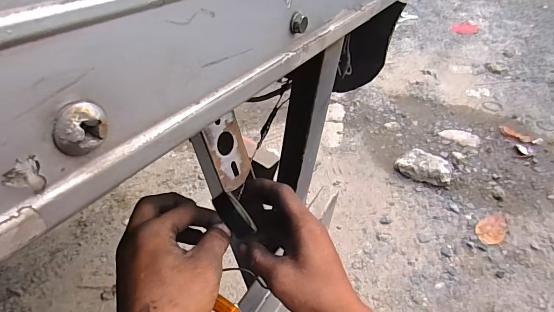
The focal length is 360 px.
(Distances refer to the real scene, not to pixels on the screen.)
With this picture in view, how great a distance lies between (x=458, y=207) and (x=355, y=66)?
946 mm

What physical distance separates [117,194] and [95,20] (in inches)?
51.81

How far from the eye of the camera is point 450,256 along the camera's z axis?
42.21 inches

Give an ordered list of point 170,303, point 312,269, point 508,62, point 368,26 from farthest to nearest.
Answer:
point 508,62
point 368,26
point 312,269
point 170,303

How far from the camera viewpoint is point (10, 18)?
8.6cm

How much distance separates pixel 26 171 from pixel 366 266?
3.481ft

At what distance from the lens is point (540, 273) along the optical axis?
3.338 ft

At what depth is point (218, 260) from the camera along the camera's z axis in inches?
10.96

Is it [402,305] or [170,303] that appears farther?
[402,305]

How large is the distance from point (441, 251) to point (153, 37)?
115.7 centimetres

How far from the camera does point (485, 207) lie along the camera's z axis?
1.237 meters

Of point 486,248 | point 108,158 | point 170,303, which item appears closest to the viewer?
point 108,158

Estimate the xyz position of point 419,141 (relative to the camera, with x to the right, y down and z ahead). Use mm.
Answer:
(615, -62, 1547)

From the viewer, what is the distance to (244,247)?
363 mm

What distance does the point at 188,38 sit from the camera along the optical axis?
0.459 ft

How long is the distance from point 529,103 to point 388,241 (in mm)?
1280

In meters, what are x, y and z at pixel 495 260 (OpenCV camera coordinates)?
(0.649, 0.310, 1.061)

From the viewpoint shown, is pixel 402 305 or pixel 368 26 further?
pixel 402 305

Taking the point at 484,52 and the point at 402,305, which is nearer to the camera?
the point at 402,305

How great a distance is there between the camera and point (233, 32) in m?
0.162

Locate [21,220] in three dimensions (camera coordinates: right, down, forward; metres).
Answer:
(-0.075, 0.019, 0.105)

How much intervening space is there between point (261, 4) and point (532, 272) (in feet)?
3.908

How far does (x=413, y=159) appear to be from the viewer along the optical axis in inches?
53.89
